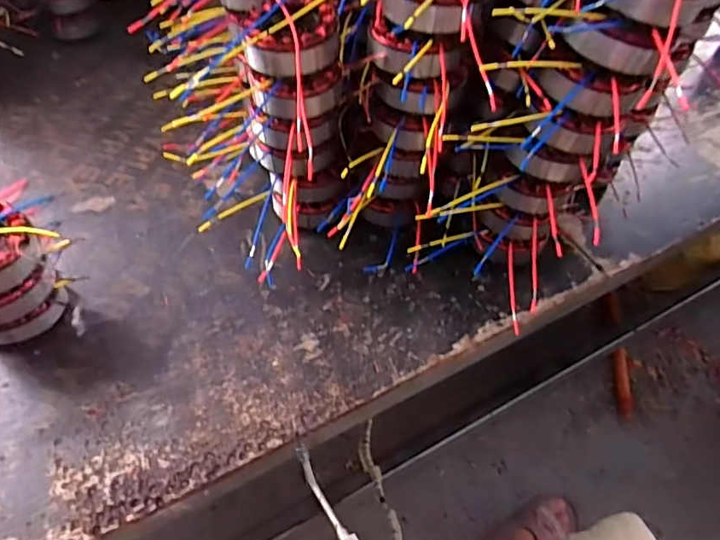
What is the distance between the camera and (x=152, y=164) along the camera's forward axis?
0.661 metres

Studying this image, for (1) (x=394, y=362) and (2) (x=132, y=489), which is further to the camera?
(1) (x=394, y=362)

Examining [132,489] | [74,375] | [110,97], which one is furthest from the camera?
[110,97]

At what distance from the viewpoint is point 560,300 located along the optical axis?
0.578 m

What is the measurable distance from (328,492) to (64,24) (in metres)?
0.812

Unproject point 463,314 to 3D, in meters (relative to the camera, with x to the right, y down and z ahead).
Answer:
(0.108, 0.046, 0.552)

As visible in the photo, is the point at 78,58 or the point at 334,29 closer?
the point at 334,29

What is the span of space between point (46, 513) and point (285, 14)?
0.454 meters

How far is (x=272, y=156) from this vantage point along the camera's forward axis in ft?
1.766

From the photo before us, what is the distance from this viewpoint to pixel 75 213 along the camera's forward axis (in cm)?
58.9

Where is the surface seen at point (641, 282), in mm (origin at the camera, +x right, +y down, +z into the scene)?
(676, 31, 1277)

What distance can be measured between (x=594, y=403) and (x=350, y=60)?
85.8cm

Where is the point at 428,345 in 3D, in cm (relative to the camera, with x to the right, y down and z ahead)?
(6.8, 7.5, 52.6)

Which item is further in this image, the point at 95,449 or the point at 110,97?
the point at 110,97

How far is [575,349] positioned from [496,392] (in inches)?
6.56

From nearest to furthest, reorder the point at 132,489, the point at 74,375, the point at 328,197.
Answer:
1. the point at 132,489
2. the point at 74,375
3. the point at 328,197

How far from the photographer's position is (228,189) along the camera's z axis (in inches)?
25.10

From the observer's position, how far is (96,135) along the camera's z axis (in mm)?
687

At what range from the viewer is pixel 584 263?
1.988ft

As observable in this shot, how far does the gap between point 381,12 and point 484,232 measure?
9.66 inches

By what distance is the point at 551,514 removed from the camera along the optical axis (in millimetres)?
889

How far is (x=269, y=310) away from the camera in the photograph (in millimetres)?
540

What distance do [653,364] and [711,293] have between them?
21.9cm
